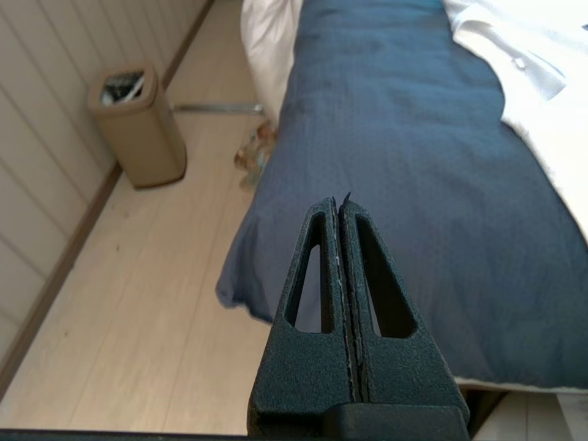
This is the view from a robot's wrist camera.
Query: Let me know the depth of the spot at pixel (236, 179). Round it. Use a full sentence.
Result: The spot at pixel (236, 179) appears at a camera distance of 133 centimetres.
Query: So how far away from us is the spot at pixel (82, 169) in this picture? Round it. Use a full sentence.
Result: Along the camera's viewing axis, the spot at pixel (82, 169) is 132 centimetres out.
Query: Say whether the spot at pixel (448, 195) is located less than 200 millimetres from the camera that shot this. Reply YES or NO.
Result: NO
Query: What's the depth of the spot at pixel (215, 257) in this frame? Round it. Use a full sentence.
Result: Along the camera's viewing axis, the spot at pixel (215, 257) is 116 centimetres out.
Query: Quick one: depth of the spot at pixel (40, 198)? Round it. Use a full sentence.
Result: Relative to the camera, the spot at pixel (40, 198) sits at a depth of 115 centimetres.
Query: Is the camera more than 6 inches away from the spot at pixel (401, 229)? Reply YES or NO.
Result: YES
